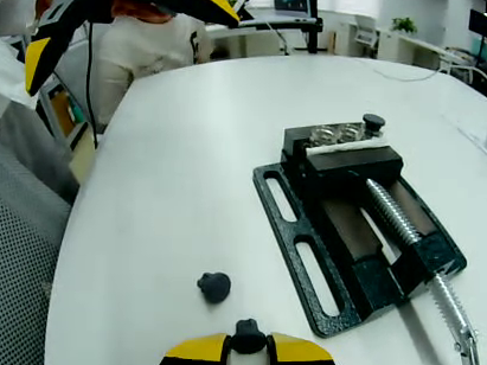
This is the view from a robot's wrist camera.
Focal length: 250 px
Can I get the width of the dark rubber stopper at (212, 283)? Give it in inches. About 0.7 inches.
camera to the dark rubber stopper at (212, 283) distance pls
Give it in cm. About 13.9 centimetres.
